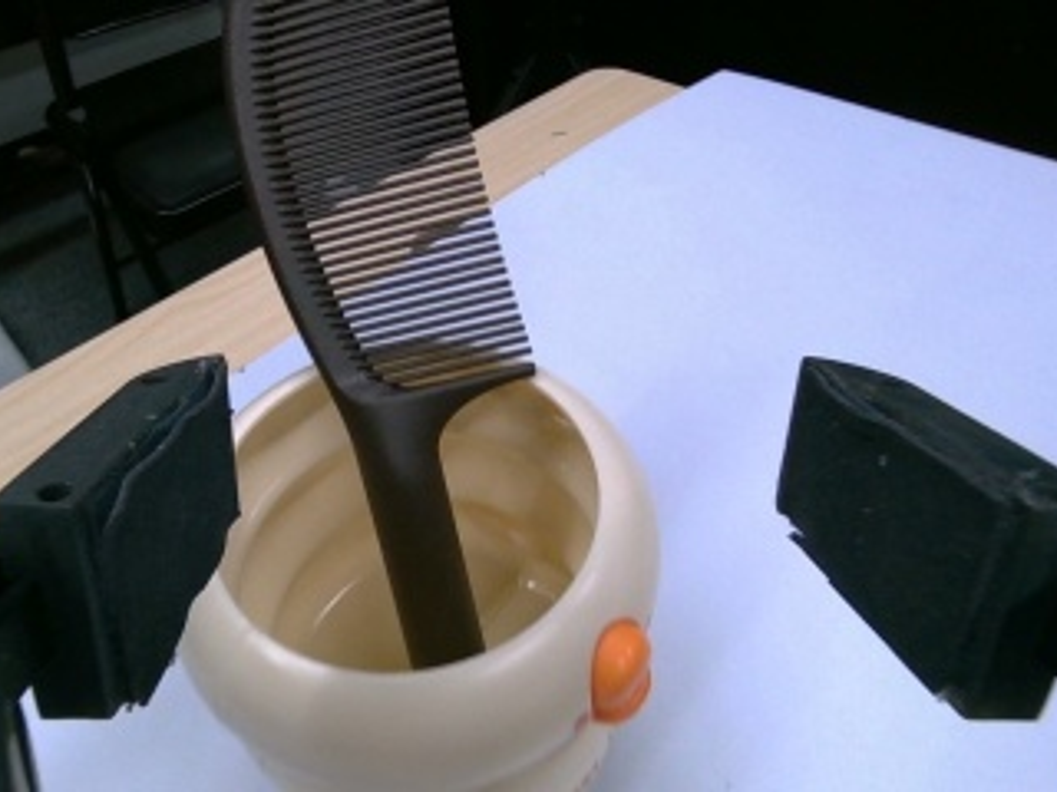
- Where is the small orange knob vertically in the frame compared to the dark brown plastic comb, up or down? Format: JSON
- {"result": "down"}
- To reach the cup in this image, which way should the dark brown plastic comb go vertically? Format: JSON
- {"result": "down"}
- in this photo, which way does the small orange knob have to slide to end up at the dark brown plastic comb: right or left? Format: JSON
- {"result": "left"}
